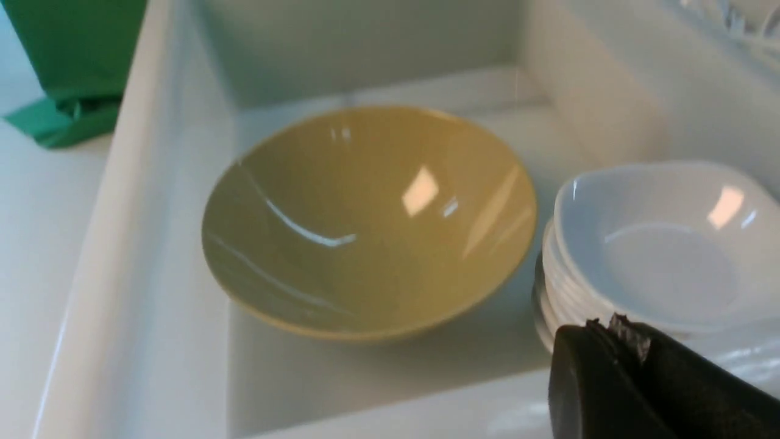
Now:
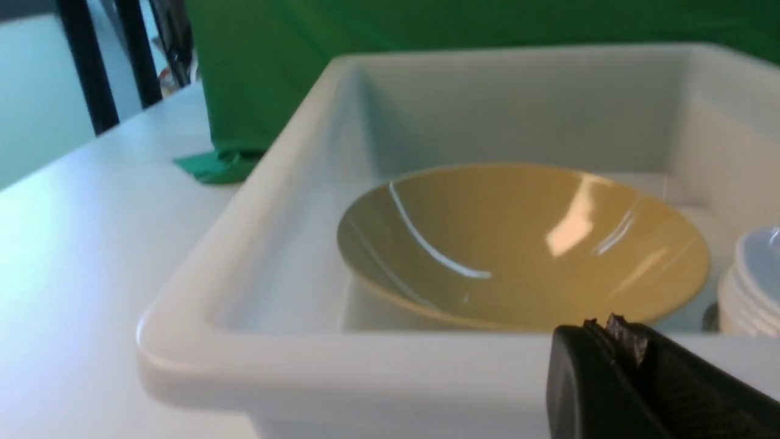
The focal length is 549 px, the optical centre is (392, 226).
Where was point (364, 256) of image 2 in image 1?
[224, 256]
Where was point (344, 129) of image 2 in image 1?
[185, 96]
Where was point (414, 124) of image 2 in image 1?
[266, 57]
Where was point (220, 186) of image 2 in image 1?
[69, 149]
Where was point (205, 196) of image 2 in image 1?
[54, 167]
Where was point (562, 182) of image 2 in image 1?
[412, 131]
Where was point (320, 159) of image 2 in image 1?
[158, 164]
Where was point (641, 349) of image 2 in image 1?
on the gripper
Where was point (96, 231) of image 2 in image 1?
out of view
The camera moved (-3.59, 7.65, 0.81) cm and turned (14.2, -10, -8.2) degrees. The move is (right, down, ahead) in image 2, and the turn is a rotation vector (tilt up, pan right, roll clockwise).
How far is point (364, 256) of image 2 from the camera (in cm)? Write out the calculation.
Same point in image 1: (224, 256)
Lens distortion: small
Without the rotation = (224, 256) rotated by (-14.2, 10, 8.2) degrees = (308, 375)
Disparity in y = 375 - 256 = 119 px
Pixels from centre = 375 - 226 = 149 px
Depth = (focal length * move down - pixels from centre * move ahead) / disparity = (549 * 7.65 - 149 * 0.81) / 119 = (4199.85 - 120.69) / 119 = 4079.16 / 119 = 34.3 cm
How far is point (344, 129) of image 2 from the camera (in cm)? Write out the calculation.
Same point in image 1: (185, 96)
Lens distortion: small
Without the rotation = (185, 96) rotated by (-14.2, 10, 8.2) degrees = (303, 218)
Disparity in y = 218 - 129 = 89 px
Pixels from centre = 218 - 226 = -8 px
Depth = (focal length * move down - pixels from centre * move ahead) / disparity = (549 * 7.65 - (-8) * 0.81) / 89 = (4199.85 - (-6.48)) / 89 = 4206.33 / 89 = 47.3 cm
